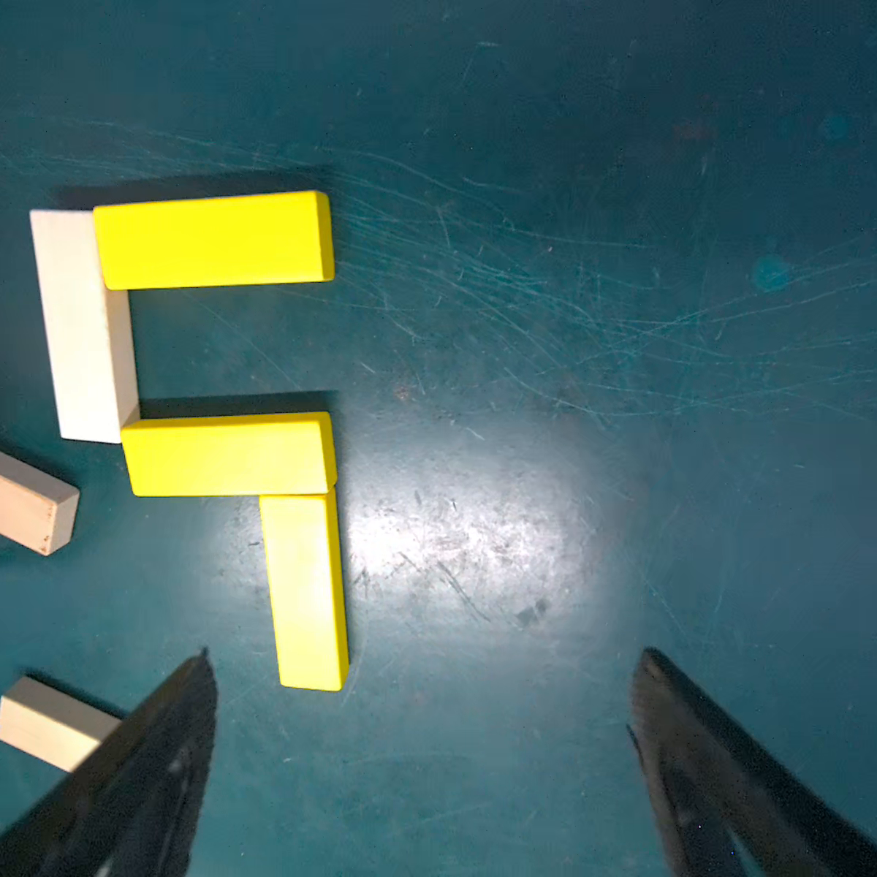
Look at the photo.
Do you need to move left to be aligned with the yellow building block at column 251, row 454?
yes
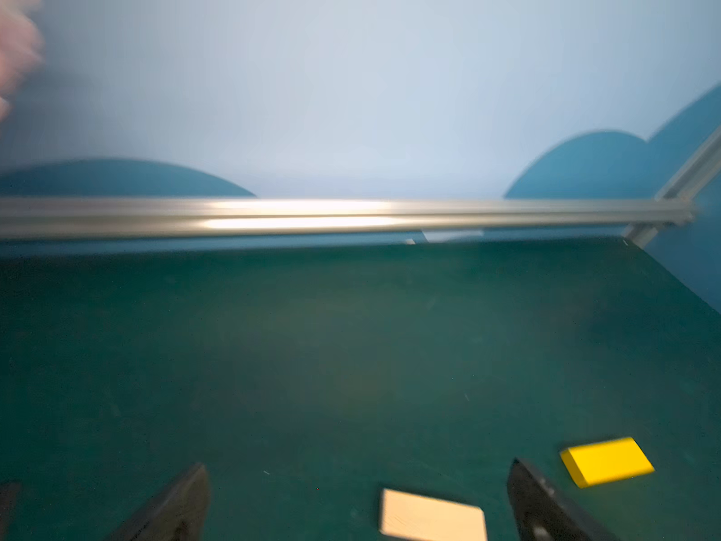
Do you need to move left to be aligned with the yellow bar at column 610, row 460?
no
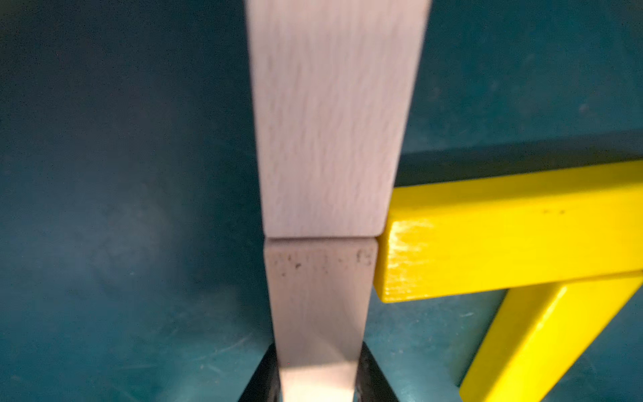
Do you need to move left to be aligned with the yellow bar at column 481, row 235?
no
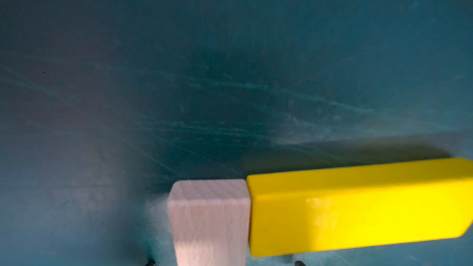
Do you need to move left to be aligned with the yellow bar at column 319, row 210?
no
